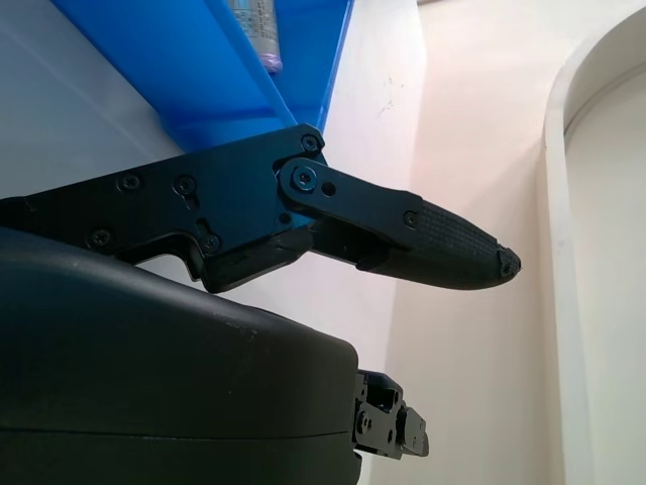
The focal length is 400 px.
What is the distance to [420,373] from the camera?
540 millimetres

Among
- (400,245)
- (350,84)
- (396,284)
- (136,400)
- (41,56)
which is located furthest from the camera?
(396,284)

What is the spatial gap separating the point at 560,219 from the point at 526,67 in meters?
0.490

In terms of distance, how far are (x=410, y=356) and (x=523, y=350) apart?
0.147m

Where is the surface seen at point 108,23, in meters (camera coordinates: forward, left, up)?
(0.151, 0.086, 0.085)

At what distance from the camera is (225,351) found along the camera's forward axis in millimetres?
64

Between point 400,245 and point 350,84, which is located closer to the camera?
point 400,245

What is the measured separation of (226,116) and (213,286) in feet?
0.398

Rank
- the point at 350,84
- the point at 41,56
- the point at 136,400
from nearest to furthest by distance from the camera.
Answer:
1. the point at 136,400
2. the point at 41,56
3. the point at 350,84

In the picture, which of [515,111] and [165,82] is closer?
[165,82]

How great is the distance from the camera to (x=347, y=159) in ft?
1.473

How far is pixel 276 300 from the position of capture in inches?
11.86

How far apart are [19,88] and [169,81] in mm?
54

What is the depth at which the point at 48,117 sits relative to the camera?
0.150m

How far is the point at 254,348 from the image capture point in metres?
0.068

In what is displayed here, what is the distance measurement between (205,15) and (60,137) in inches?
2.99

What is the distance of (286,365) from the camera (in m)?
0.073

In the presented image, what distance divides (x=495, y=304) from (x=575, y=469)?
238 millimetres

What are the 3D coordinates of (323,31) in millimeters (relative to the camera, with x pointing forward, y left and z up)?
(236, 5, 127)

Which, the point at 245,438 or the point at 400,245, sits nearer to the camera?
the point at 245,438

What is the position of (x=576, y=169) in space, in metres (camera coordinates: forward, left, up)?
(0.700, -0.437, 0.132)

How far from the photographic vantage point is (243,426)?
65 millimetres

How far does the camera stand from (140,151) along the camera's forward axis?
0.191m
